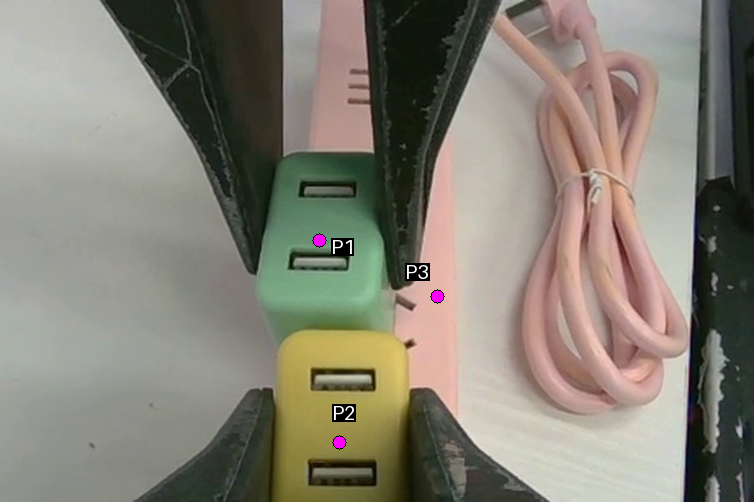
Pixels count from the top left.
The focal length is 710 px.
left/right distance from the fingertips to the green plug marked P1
Left: 5mm
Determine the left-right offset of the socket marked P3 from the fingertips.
Right: 26mm
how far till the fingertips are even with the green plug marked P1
About 23mm
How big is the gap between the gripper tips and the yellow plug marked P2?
About 21mm
